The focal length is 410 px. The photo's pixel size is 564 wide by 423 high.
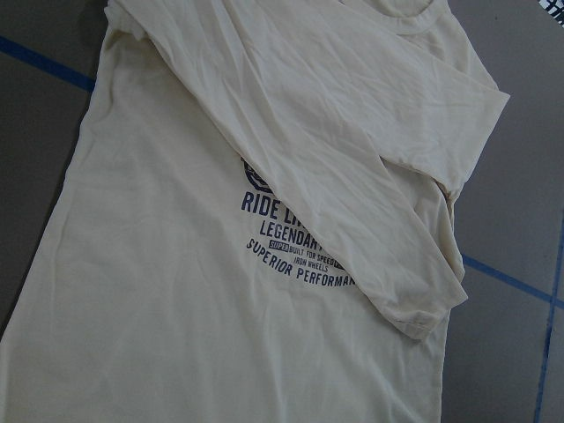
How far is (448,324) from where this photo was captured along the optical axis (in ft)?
1.49

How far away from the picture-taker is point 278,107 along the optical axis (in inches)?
14.61

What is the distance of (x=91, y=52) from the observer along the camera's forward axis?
0.982 feet

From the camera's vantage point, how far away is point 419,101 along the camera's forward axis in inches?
17.81

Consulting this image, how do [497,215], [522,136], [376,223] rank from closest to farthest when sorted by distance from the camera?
1. [376,223]
2. [497,215]
3. [522,136]

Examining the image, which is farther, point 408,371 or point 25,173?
point 408,371

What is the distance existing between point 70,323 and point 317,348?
202 millimetres

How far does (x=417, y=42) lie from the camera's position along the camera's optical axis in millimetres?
463

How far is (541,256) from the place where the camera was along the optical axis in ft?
1.79

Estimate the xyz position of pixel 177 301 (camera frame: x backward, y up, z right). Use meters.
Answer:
(-0.315, -0.068, -0.081)

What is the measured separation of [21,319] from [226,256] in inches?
5.79

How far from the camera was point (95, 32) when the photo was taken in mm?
302

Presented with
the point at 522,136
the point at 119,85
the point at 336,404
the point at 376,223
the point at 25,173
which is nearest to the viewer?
the point at 25,173

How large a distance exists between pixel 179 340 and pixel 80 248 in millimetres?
100

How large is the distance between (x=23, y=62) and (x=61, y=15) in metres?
0.04

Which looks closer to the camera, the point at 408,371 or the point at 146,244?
the point at 146,244

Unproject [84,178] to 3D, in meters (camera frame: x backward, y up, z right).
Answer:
(-0.291, 0.025, -0.141)

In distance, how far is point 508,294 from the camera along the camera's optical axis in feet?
1.67

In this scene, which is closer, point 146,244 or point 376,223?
point 146,244

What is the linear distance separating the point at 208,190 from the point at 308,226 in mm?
94

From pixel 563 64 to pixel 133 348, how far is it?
68.8 centimetres

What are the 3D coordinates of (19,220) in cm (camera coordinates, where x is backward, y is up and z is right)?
(-27.2, -0.5, -17.5)

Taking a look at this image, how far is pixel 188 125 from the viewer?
33.0 cm
